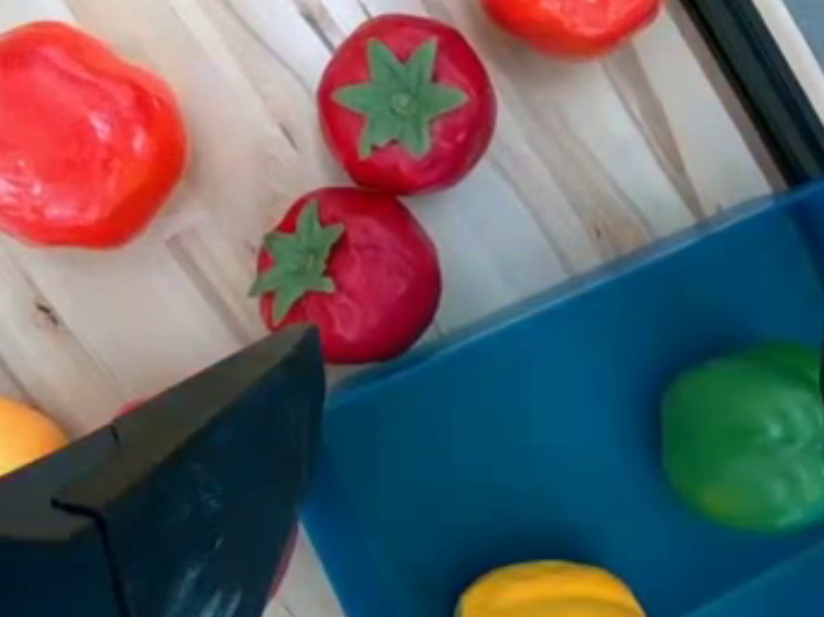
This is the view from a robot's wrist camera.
**In pixel coordinates, is x of the green pepper at (x=757, y=435) minus x of the yellow pepper at (x=553, y=613) positive or negative?**
positive

**Would you disagree or agree that, from the camera's view, the green pepper at (x=757, y=435) is not on the gripper's left?**
agree

